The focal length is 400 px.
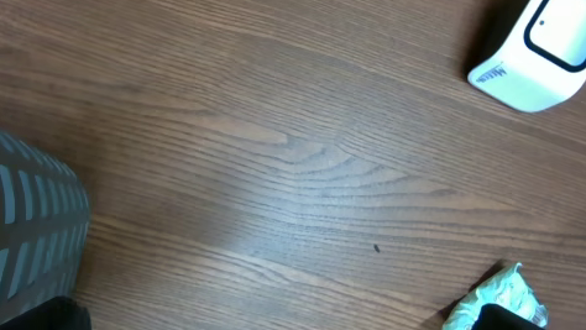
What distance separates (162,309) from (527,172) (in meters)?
0.407

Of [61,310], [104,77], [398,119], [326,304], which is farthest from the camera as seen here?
[398,119]

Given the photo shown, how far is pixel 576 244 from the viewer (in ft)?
1.490

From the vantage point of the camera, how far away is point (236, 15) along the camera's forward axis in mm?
397

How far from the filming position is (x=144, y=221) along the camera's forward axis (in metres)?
0.366

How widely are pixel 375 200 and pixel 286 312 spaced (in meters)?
0.142

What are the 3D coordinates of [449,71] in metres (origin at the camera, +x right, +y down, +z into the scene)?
(0.166, -0.100, 0.438)

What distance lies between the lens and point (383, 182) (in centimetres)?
41.4

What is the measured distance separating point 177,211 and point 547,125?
0.409 m

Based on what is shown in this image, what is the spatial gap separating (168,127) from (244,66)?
95 millimetres

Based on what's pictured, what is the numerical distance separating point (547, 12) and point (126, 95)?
390mm

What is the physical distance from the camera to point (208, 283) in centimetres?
37.3

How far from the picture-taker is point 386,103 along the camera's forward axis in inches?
16.57

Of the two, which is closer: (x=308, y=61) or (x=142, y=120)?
(x=142, y=120)

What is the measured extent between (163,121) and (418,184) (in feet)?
0.864

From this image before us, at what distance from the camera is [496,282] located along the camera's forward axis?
1.326ft

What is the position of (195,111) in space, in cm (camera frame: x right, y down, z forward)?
(-9.3, -5.0, 38.3)

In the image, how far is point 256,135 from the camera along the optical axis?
392 millimetres

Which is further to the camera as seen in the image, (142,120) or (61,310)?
(142,120)

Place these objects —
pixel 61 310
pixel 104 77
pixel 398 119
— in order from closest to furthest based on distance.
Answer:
pixel 61 310 → pixel 104 77 → pixel 398 119

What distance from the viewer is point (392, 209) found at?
41.4cm

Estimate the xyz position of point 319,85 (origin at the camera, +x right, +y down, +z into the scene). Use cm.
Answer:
(2.6, -7.9, 40.8)

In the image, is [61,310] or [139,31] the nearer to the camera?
[61,310]
